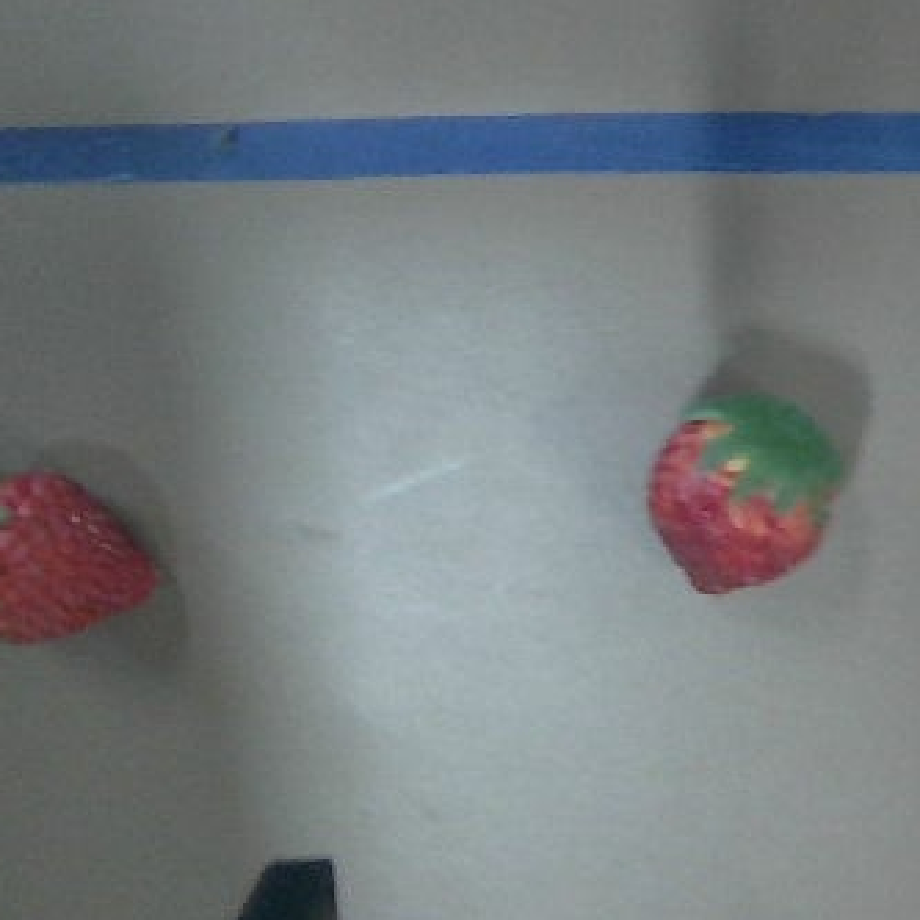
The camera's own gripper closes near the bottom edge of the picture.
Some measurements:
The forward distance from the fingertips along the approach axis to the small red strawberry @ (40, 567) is 6.4 centimeters.
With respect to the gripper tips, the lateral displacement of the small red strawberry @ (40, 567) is 11.4 centimeters to the left.
